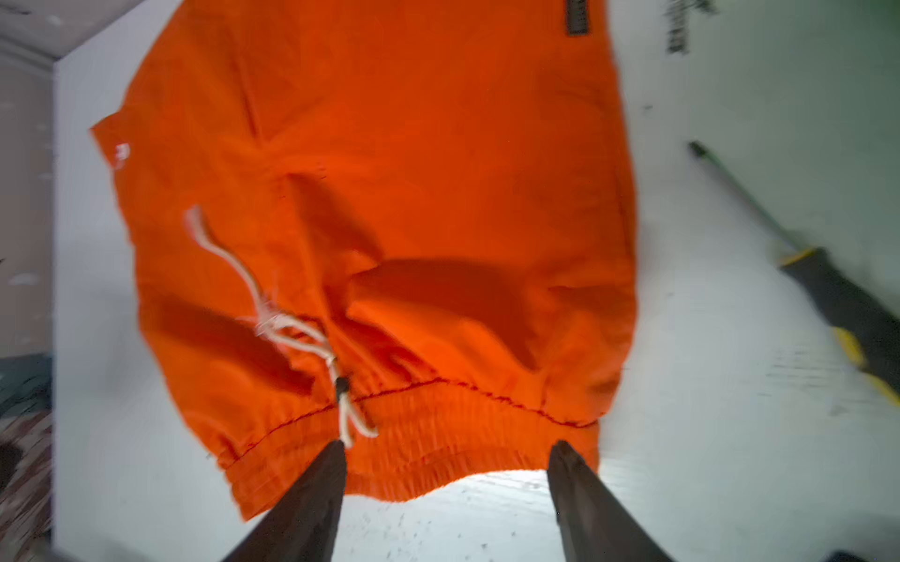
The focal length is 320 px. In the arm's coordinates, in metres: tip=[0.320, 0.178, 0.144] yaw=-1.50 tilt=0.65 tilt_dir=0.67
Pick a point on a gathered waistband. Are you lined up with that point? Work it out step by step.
Gathered waistband: pixel (487, 417)
Going straight down, the gripper lands at: (514, 373)
Gap right in the picture ≈ -0.020 m
Gap up in the picture ≈ -0.031 m
Picture right, in the arm's axes = (cos(yaw), sin(yaw)) = (cos(-1.50), sin(-1.50)) = (0.071, -0.997)
Picture up, in the arm's axes = (-sin(yaw), cos(yaw)) = (0.997, 0.071)
Move = gap right · picture right + gap up · picture up = -0.020 · (0.071, -0.997) + (-0.031) · (0.997, 0.071) = (-0.032, 0.018) m
New position = tip + move = (0.320, 0.178) + (-0.032, 0.018) = (0.288, 0.196) m
Length of the move = √((-0.032)² + 0.018²) = 0.037 m
Lined up (within 0.02 m)? 0.037 ≥ 0.02, so no
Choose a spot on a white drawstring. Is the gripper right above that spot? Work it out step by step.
White drawstring: pixel (273, 316)
Going straight down, the gripper lands at: (514, 373)
Gap right in the picture ≈ -0.220 m
Gap up in the picture ≈ 0.028 m
Picture right, in the arm's axes = (cos(yaw), sin(yaw)) = (cos(-1.50), sin(-1.50)) = (0.071, -0.997)
Picture up, in the arm's axes = (-sin(yaw), cos(yaw)) = (0.997, 0.071)
Move = gap right · picture right + gap up · picture up = -0.220 · (0.071, -0.997) + 0.028 · (0.997, 0.071) = (0.012, 0.221) m
New position = tip + move = (0.320, 0.178) + (0.012, 0.221) = (0.332, 0.399) m
Length of the move = √(0.012² + 0.221²) = 0.221 m
Lined up (within 0.02 m)? 0.221 ≥ 0.02, so no
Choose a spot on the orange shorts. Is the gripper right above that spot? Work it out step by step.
Orange shorts: pixel (380, 219)
Going straight down, the gripper lands at: (514, 373)
Gap right in the picture ≈ -0.109 m
Gap up in the picture ≈ 0.102 m
Picture right, in the arm's axes = (cos(yaw), sin(yaw)) = (cos(-1.50), sin(-1.50)) = (0.071, -0.997)
Picture up, in the arm's axes = (-sin(yaw), cos(yaw)) = (0.997, 0.071)
Move = gap right · picture right + gap up · picture up = -0.109 · (0.071, -0.997) + 0.102 · (0.997, 0.071) = (0.094, 0.116) m
New position = tip + move = (0.320, 0.178) + (0.094, 0.116) = (0.414, 0.294) m
Length of the move = √(0.094² + 0.116²) = 0.149 m
Lined up (within 0.02 m)? 0.149 ≥ 0.02, so no
